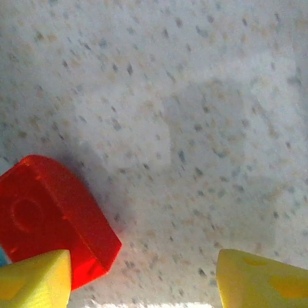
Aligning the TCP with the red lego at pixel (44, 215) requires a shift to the left.
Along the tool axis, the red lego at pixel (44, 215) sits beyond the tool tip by 0.7 centimetres.
